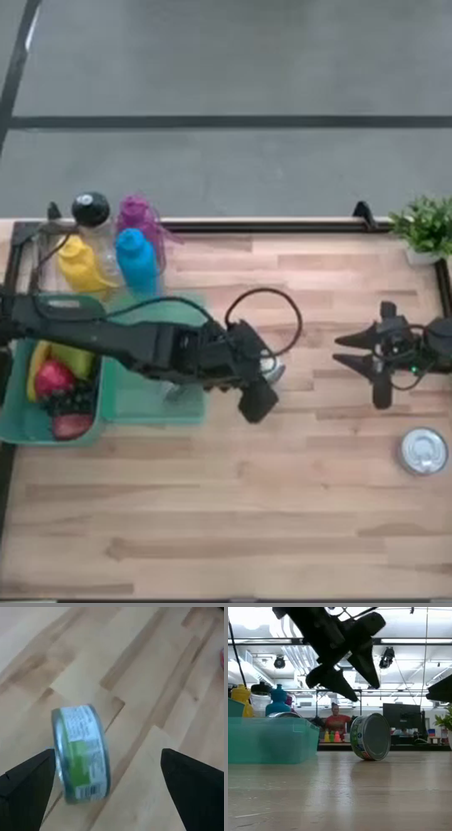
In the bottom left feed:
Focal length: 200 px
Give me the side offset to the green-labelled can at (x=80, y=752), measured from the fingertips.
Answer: 19 mm to the left
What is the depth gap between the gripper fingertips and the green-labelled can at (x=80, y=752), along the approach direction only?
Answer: 31 mm
